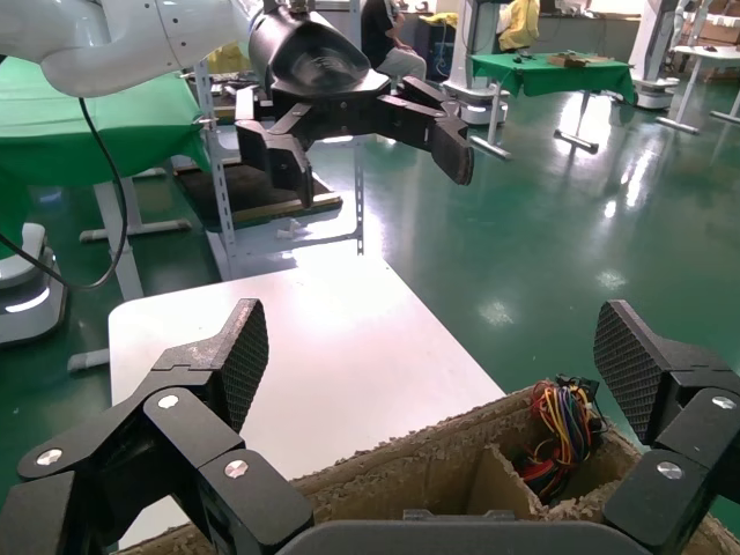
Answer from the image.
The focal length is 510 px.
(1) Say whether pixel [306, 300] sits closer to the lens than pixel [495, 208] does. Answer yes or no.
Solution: Yes.
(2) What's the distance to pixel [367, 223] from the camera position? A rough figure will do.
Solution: Approx. 2.8 metres.
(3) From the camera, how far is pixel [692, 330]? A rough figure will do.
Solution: Approx. 2.0 metres.
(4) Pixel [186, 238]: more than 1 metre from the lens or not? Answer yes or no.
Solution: Yes.
